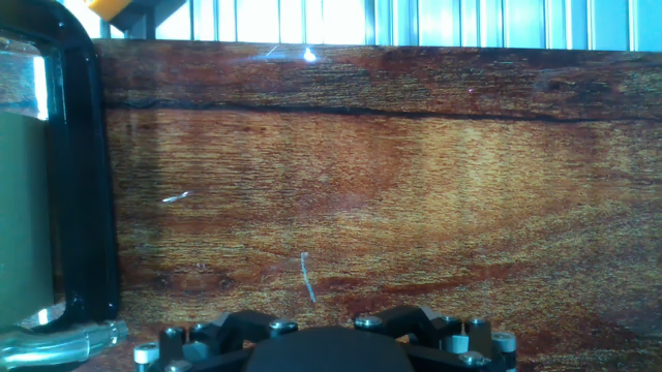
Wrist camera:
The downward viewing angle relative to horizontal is 89°.
